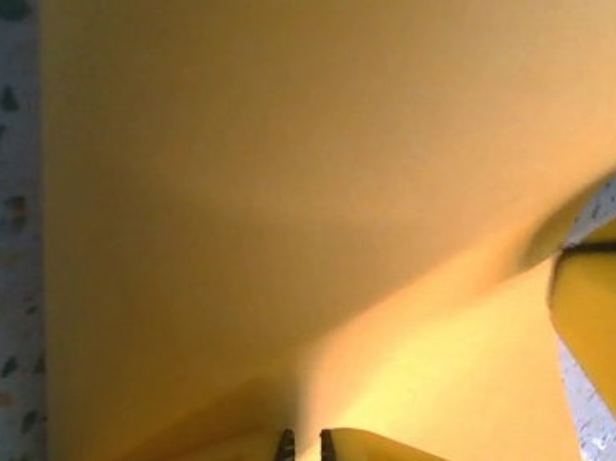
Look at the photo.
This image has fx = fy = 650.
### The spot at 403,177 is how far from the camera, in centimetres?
8.7 cm

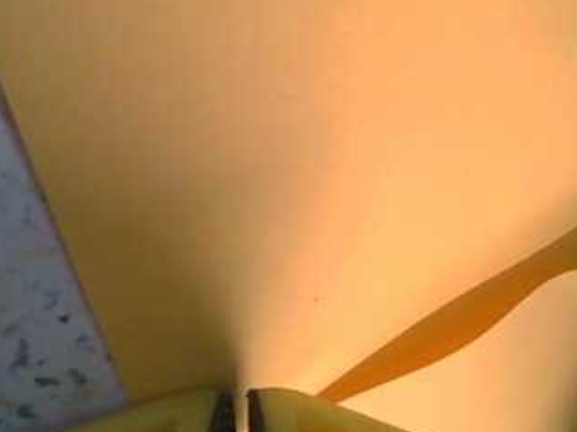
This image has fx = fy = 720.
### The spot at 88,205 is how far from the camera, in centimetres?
7.1 cm

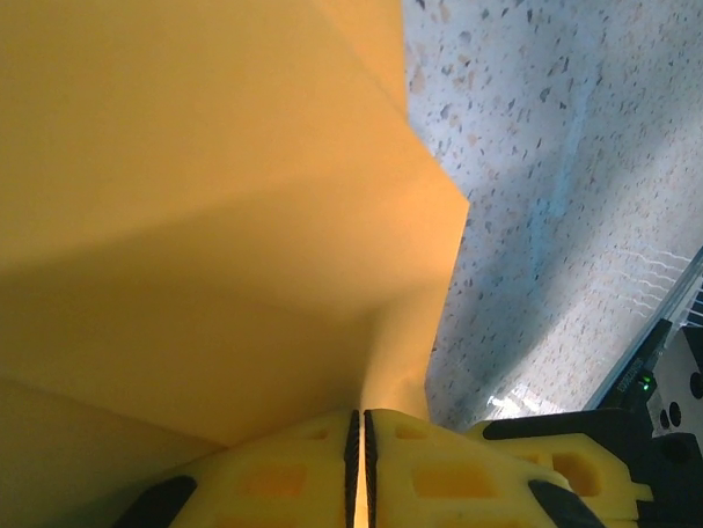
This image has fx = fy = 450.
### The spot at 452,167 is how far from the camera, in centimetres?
8.8 cm

